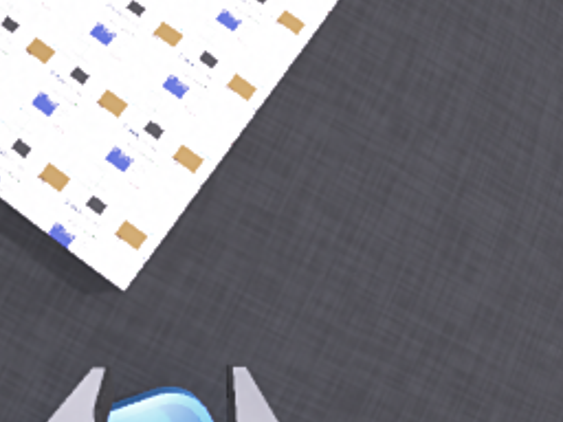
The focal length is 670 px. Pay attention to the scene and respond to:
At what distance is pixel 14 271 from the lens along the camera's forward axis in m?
0.35

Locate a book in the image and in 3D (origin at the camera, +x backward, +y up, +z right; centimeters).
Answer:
[128,49], at (-34.9, 8.8, -8.3)

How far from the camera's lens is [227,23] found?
364mm

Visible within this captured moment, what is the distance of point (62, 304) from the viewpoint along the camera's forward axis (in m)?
0.36

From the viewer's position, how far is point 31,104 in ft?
1.09

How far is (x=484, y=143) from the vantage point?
43.1cm
